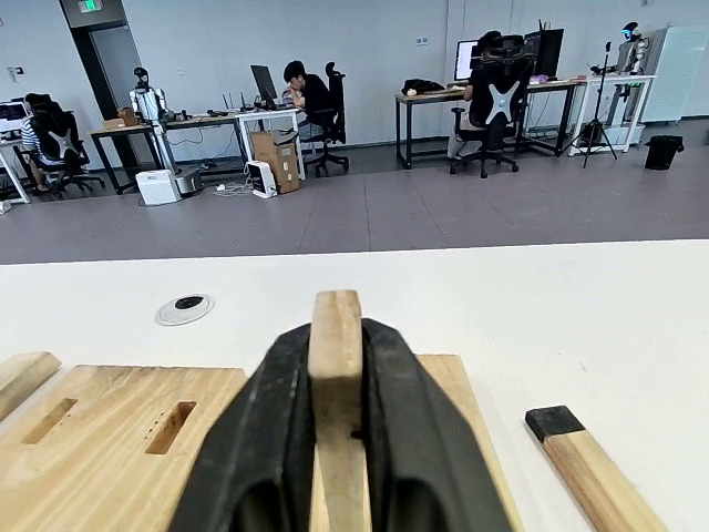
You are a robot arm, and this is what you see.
Prompt: Estimate the camera's range to the spot at pixel (60, 435).
A: 0.298 m
B: 0.109 m
C: 0.180 m
D: 0.066 m
Response: C

Prompt: The spot at pixel (552, 335) and the spot at pixel (139, 375): which is further from the camera?
A: the spot at pixel (552, 335)
B: the spot at pixel (139, 375)
Response: A

Prompt: Would you say the spot at pixel (537, 361) is behind the spot at pixel (637, 433), depth-wise, from the camera's view?
A: Yes
B: No
Response: A

Prompt: Need depth of the spot at pixel (661, 468) from the camera.
A: 0.114 m
B: 0.176 m
C: 0.074 m
Response: B

Prompt: Depth to the spot at pixel (119, 423), please.
A: 0.182 m
B: 0.054 m
C: 0.099 m
Response: A

Prompt: Quick check: how far is the spot at pixel (661, 468) from the spot at pixel (60, 435)?
A: 0.323 m
B: 0.148 m
Response: A

Prompt: For the log: distance between the spot at pixel (139, 375) and the spot at pixel (637, 433)?
A: 0.301 m
B: 0.171 m
C: 0.097 m
D: 0.055 m
Response: A

